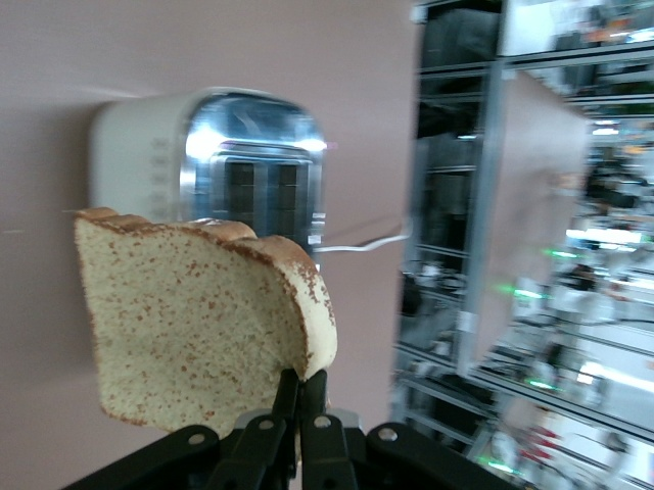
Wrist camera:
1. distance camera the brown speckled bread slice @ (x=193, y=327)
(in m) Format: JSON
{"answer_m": 0.172}
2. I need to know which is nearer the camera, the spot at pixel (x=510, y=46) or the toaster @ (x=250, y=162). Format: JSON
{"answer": "toaster @ (x=250, y=162)"}
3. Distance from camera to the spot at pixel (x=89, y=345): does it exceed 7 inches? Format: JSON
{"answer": true}
